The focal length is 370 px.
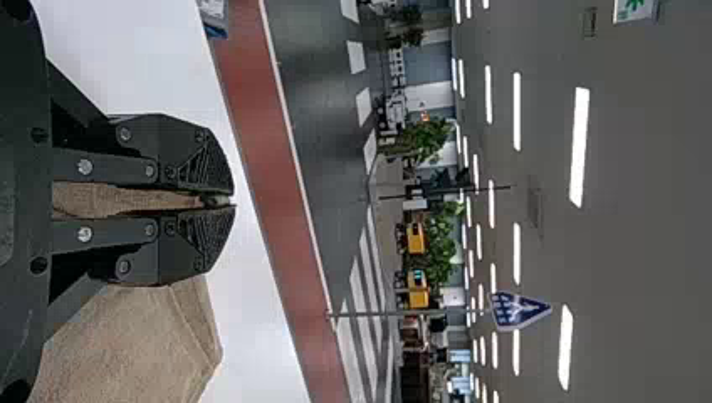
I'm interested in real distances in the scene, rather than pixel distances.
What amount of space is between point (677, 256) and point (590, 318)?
1.748 metres

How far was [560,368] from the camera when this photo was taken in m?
4.824

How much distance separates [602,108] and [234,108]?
3184 mm

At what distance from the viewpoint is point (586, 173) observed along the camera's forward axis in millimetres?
3709

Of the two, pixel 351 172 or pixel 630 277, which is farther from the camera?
pixel 351 172

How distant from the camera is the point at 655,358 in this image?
2.800 metres

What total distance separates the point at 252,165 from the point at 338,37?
153.75 inches

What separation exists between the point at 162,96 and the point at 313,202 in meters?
3.246

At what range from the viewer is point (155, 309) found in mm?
315

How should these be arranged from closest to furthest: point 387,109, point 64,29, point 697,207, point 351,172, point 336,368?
point 64,29 → point 697,207 → point 336,368 → point 351,172 → point 387,109

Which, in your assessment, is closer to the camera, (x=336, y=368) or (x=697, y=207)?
(x=697, y=207)

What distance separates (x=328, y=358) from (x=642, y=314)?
9.114 ft

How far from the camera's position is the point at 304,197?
3.350 metres

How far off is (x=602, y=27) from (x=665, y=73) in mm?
992

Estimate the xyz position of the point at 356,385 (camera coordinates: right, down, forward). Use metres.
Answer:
(0.008, 2.312, 4.510)

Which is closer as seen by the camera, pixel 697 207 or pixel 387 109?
pixel 697 207

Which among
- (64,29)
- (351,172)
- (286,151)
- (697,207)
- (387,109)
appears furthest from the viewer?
(387,109)

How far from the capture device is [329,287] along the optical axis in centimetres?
385.7

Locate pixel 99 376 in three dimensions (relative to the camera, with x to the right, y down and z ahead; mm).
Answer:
(-184, 127, 259)

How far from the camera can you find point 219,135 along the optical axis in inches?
18.19

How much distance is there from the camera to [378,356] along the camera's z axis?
594.8 cm

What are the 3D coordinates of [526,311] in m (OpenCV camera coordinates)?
(1.445, 0.948, 3.070)

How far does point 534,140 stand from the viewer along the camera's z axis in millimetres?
5330
